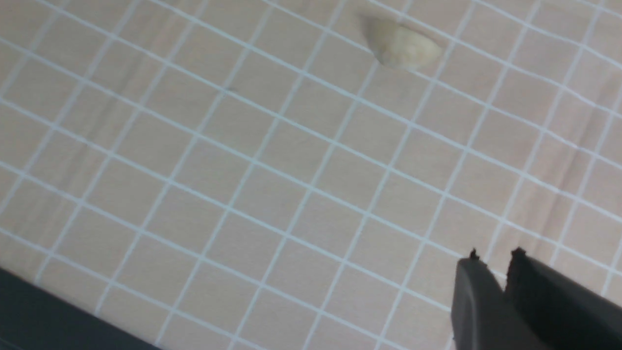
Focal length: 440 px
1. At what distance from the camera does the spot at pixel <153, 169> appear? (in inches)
13.2 inches
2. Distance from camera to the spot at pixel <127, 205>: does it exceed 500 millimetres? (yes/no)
no
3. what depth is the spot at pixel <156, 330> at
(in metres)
0.318 metres
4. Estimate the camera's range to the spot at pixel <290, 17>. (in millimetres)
359 millimetres
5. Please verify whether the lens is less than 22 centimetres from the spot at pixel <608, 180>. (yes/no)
no
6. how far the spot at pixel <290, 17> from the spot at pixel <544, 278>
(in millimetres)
310 millimetres
